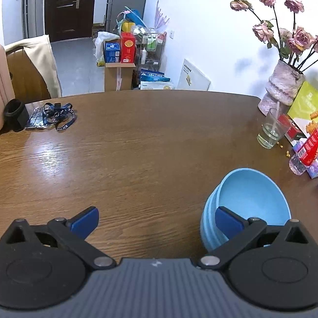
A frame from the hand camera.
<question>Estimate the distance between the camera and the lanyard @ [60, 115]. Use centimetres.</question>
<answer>Approximately 41.8 cm.</answer>
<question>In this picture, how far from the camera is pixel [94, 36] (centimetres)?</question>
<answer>Approximately 319.9 cm.</answer>
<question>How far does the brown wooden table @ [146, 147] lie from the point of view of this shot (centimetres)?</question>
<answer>Approximately 41.6 cm.</answer>
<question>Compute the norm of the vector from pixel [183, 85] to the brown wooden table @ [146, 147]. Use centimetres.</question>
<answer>Approximately 121.5 cm.</answer>
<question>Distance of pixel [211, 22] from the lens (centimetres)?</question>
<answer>Approximately 95.2 cm.</answer>
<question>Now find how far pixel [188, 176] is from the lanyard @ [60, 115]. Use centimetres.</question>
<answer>Approximately 35.2 cm.</answer>
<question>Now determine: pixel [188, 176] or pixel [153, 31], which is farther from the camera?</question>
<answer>Pixel [153, 31].</answer>
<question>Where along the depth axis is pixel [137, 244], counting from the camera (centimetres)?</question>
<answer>Approximately 27.3 cm.</answer>
